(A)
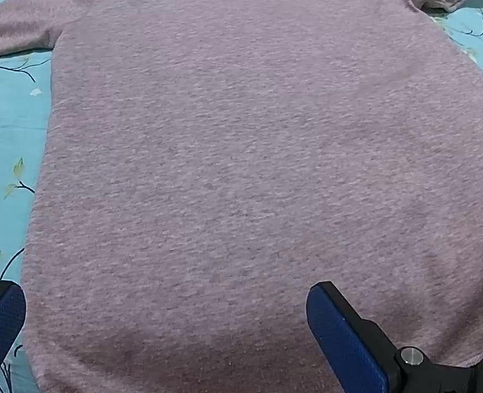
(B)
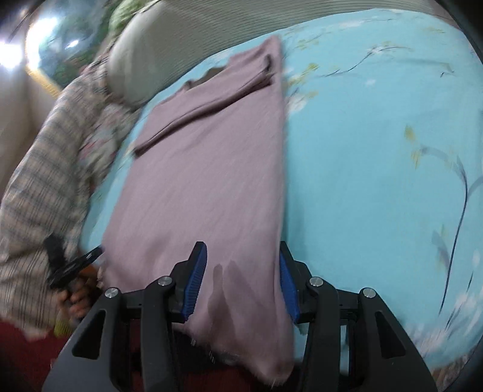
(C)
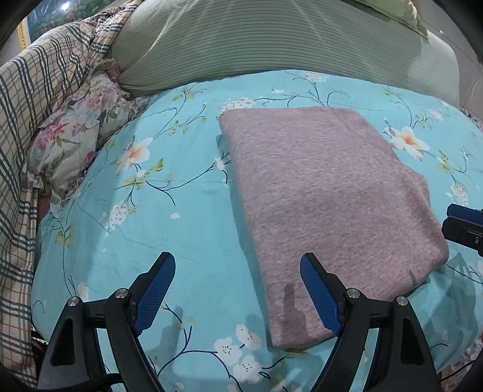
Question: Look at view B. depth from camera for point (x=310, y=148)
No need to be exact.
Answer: 163 millimetres.

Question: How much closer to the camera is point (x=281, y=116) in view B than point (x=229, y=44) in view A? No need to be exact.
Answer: 91 millimetres.

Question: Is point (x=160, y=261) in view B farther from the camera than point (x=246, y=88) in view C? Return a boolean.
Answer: False

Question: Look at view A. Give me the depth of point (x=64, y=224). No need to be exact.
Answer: 205 millimetres.

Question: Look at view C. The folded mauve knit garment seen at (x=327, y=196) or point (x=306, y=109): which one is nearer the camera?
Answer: The folded mauve knit garment seen at (x=327, y=196).

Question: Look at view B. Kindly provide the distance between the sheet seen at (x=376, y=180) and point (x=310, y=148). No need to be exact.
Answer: 71 millimetres.

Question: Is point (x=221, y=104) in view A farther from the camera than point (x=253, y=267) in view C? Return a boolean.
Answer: True

